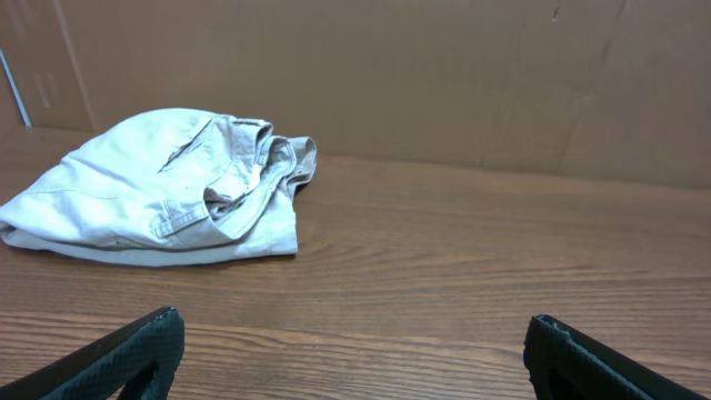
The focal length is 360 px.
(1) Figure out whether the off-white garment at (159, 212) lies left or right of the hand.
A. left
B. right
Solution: A.
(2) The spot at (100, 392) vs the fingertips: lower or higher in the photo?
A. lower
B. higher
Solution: A.
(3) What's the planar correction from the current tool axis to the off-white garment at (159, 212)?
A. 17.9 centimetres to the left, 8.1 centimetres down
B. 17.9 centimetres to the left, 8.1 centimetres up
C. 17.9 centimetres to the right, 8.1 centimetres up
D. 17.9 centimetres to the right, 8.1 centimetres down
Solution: A.
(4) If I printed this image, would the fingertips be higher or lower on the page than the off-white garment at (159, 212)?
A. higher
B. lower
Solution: B.
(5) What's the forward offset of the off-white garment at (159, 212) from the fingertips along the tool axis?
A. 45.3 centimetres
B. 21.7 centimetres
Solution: B.
